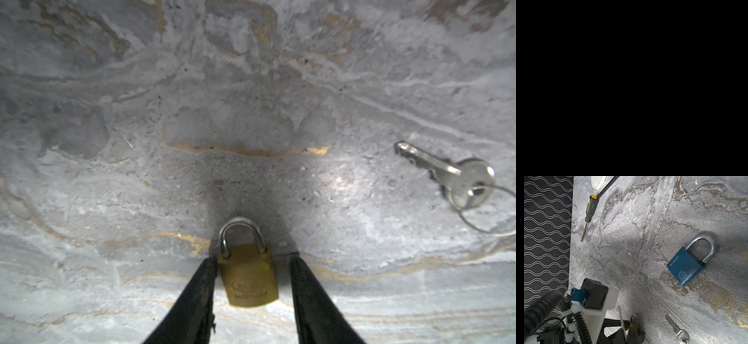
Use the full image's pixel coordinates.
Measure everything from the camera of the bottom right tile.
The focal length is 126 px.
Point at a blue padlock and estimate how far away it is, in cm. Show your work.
Pixel: (686, 263)
Edges: (682, 246), (703, 268)
Apparent span = √((703 − 682)² + (268 − 246)²) = 30 px
Actual span ≈ 3.6 cm
Distance from the camera = focal length × actual span / apparent span = 126 × 3.6 / 30 = 15.1 cm
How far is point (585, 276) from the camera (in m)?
0.488
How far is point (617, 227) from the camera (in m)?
0.320
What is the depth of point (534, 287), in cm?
64.6
